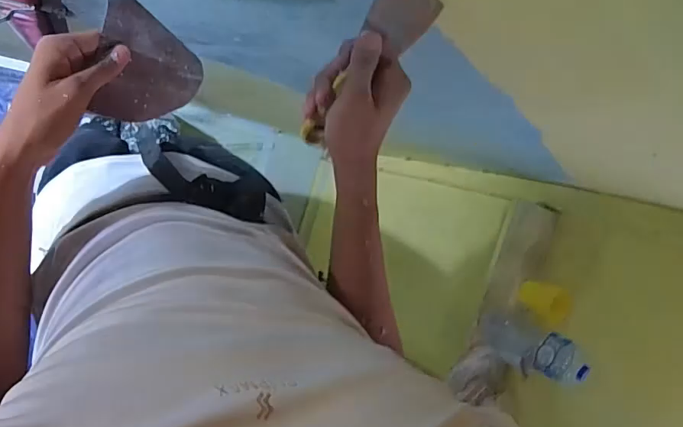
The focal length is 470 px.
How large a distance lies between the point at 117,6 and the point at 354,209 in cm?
26.3

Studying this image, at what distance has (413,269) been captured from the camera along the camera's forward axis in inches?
61.73

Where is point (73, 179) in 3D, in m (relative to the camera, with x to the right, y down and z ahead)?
(-0.270, -0.035, 0.420)

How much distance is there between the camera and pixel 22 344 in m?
0.331

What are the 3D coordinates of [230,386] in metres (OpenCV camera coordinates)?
(-0.049, 0.081, 0.203)

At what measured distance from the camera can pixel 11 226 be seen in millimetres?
292

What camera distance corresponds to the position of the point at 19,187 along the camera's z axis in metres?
0.288

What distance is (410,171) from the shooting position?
5.318ft

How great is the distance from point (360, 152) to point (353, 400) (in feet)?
0.767

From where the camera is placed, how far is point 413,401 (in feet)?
0.786

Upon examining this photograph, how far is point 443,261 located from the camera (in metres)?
1.447

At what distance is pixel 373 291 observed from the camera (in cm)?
43.6

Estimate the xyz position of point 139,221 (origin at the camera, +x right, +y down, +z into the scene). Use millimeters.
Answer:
(-159, 7, 347)

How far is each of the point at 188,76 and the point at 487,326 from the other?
953 millimetres

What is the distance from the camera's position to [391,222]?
1.643m
